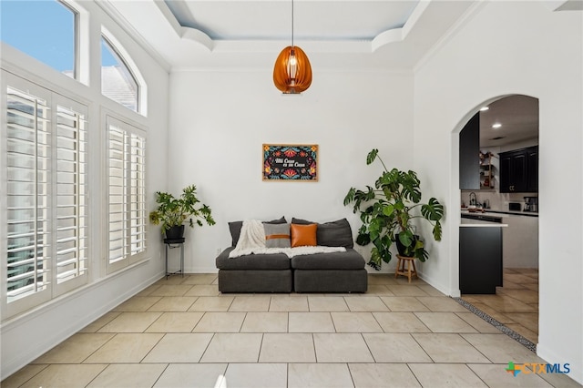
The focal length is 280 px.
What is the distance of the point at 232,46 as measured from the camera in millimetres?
4129

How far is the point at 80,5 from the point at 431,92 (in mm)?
4342

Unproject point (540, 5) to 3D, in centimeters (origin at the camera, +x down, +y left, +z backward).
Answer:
(-152, -201, -229)

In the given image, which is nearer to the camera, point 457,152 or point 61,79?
point 61,79

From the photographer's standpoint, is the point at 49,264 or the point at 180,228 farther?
the point at 180,228

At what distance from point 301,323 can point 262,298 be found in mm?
854

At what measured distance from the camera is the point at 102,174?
3.04 m

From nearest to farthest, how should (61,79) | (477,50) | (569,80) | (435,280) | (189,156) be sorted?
(569,80)
(61,79)
(477,50)
(435,280)
(189,156)

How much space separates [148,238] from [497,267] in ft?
15.5

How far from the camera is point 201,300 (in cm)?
351

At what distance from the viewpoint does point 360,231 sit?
14.7 feet

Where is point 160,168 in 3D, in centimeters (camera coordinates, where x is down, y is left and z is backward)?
(-40, 204, -444)

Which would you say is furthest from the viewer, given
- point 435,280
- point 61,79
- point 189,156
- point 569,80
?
point 189,156

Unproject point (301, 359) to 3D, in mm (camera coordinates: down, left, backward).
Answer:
(1298, -82, -2236)

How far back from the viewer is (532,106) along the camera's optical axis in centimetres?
466

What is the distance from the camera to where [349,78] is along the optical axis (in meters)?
4.71

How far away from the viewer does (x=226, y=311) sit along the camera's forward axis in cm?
318

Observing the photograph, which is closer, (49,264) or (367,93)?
(49,264)

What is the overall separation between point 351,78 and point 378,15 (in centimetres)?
114

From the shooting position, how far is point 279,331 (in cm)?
270

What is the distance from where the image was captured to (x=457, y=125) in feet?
11.4

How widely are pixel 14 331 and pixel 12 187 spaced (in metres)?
1.05

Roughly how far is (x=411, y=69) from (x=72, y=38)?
14.9 feet
